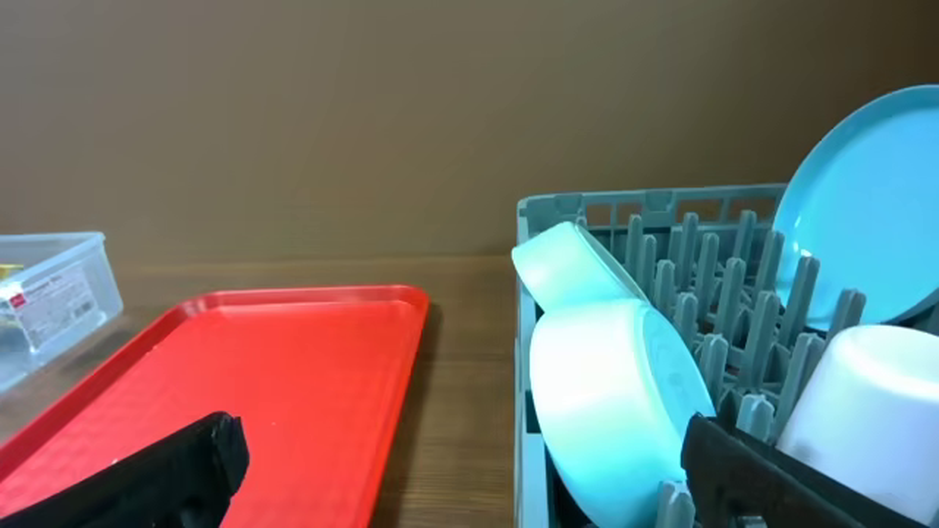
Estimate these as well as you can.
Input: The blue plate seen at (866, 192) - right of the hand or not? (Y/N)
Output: Y
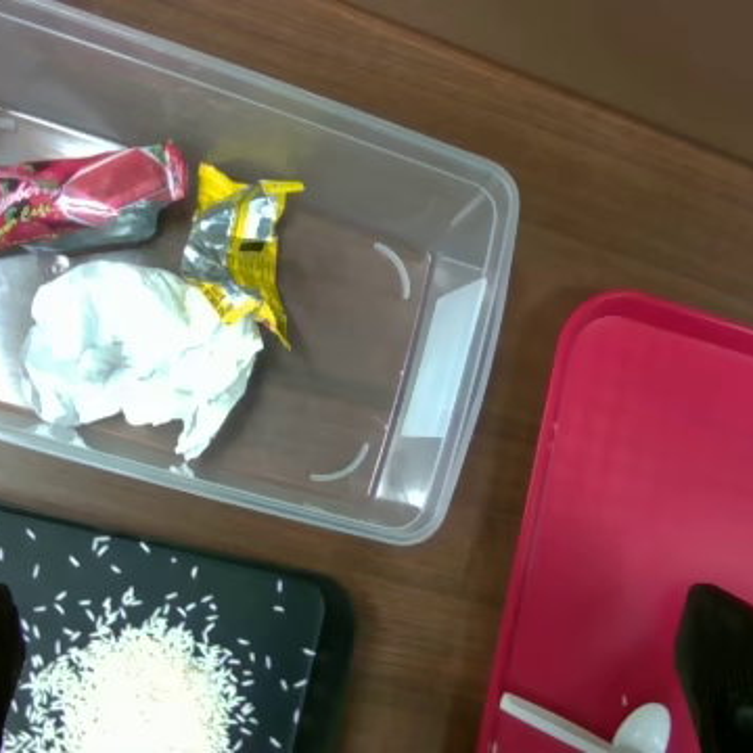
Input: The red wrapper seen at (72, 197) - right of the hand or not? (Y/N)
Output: N
